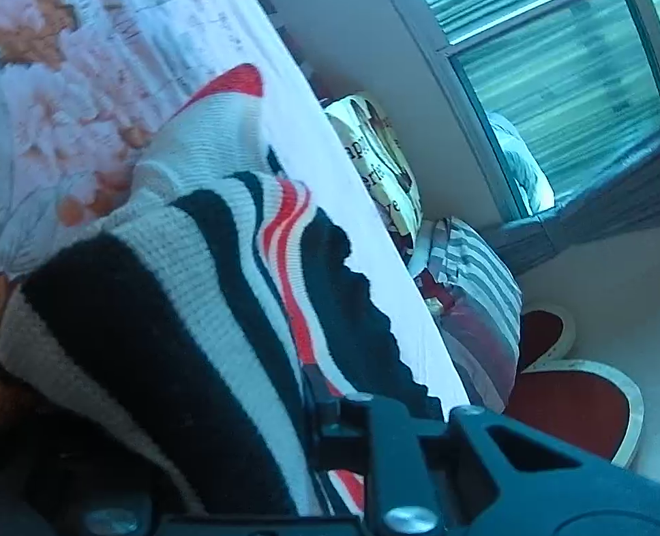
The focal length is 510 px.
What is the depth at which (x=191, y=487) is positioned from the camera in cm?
7.5

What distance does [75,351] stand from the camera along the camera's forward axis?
70 millimetres

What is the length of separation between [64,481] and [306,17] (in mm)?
1883

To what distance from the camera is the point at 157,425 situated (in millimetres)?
73

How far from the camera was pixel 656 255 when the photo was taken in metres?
1.981

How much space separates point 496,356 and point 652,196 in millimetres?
1080

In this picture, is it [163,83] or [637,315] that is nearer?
[163,83]

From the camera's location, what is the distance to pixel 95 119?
17.8cm

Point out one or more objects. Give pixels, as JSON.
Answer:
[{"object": "sweater", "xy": [166, 284]}]

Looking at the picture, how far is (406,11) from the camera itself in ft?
5.560

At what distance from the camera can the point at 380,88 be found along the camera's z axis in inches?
71.45

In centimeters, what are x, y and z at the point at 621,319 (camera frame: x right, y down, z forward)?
(125.6, 22.2, 191.1)

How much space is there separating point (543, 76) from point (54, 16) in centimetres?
208.0

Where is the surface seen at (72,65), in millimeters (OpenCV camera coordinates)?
(-101, -82, 174)

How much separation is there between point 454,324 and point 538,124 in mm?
1046

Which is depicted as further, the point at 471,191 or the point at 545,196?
the point at 545,196

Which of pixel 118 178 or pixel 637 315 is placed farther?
pixel 637 315

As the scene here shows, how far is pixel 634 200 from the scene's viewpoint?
6.090 feet
